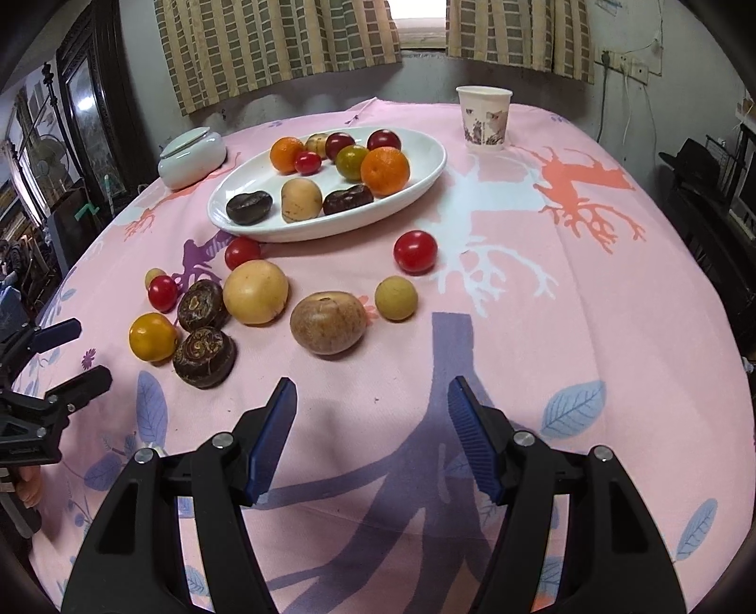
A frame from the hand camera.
In pixel coordinates, is x of the white jar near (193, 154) minus x of the red cherry tomato near (416, 250) negative or positive?
negative

If the robot turns its camera a little to the left, does the white jar move toward the middle of the view?
yes

In top-left-origin pixel coordinates, would checking whether the y of the brown fruit near (326, 322) exceeds the y of the white jar return true?
yes

Someone directly in front of the camera, looking back at it, wants to face the pale yellow fruit near (255, 291). Should they turn right or left?
right

Which of the white jar or the red cherry tomato near (416, 250) could the wrist camera touch with a longer straight move?
the white jar

If the pale yellow fruit near (255, 291) were pushed a little toward the right edge of the frame, would it get farther from the centre?
no

